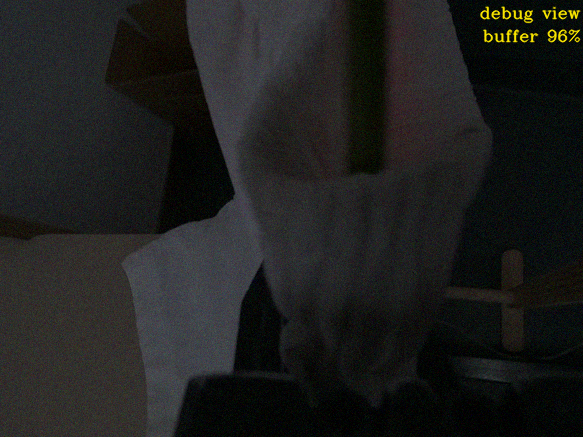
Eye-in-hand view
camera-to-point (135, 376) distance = 0.312 meters
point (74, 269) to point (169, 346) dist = 0.171 meters
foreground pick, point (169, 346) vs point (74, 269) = point (169, 346)
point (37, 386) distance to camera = 0.364 meters
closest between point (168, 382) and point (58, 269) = point (168, 382)
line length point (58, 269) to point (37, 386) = 0.121 meters
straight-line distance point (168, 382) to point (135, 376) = 0.039 meters
